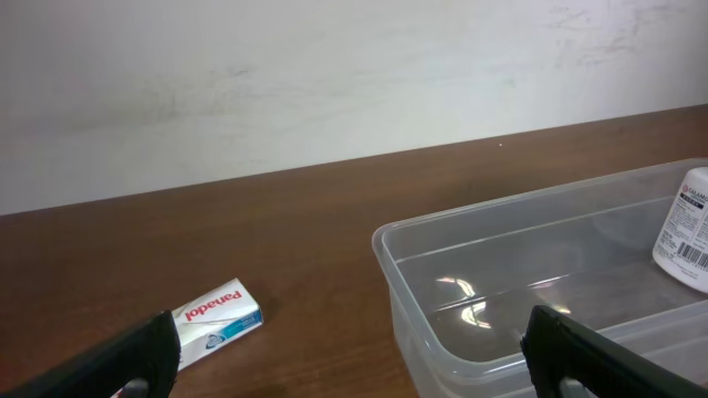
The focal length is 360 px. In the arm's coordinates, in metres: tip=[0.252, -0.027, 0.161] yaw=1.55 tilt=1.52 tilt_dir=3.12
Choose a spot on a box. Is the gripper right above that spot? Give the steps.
Box: pixel (222, 315)
Spot straight below the gripper: below the picture
Gap right in the picture ≈ -0.122 m
Gap up in the picture ≈ 0.148 m
Picture right, in the arm's axes = (cos(yaw), sin(yaw)) = (cos(1.55), sin(1.55)) = (0.021, 1.000)
Picture up, in the arm's axes = (-sin(yaw), cos(yaw)) = (-1.000, 0.021)
Move = gap right · picture right + gap up · picture up = -0.122 · (0.021, 1.000) + 0.148 · (-1.000, 0.021) = (-0.151, -0.119) m
New position = tip + move = (0.252, -0.027) + (-0.151, -0.119) = (0.101, -0.146) m
Length of the move = √((-0.151)² + (-0.119)²) = 0.192 m
Lined up (within 0.02 m)? 0.192 ≥ 0.02, so no
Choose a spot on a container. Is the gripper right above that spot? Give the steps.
Container: pixel (549, 247)
Spot straight below the gripper: below the picture
Gap right in the picture ≈ 0.160 m
Gap up in the picture ≈ 0.187 m
Picture right, in the arm's axes = (cos(yaw), sin(yaw)) = (cos(1.55), sin(1.55)) = (0.021, 1.000)
Picture up, in the arm's axes = (-sin(yaw), cos(yaw)) = (-1.000, 0.021)
Move = gap right · picture right + gap up · picture up = 0.160 · (0.021, 1.000) + 0.187 · (-1.000, 0.021) = (-0.184, 0.164) m
New position = tip + move = (0.252, -0.027) + (-0.184, 0.164) = (0.068, 0.137) m
Length of the move = √((-0.184)² + 0.164²) = 0.246 m
Lined up (within 0.02 m)? 0.246 ≥ 0.02, so no
